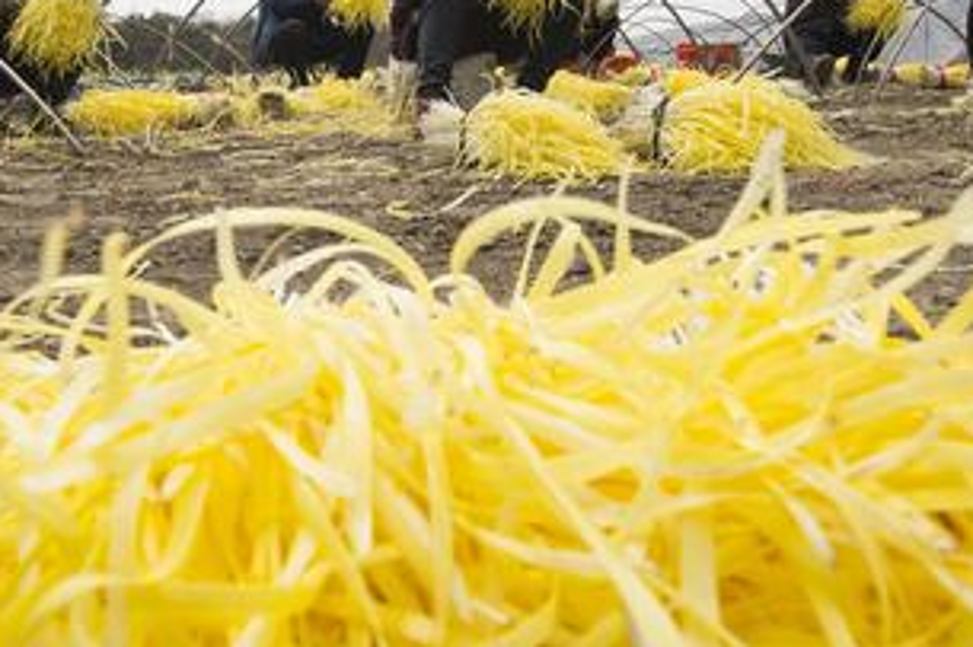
Question: i need the depth for the dark trousers @ (492, 36)
Tell me briefly.
Answer: About 4.15 metres from the camera.

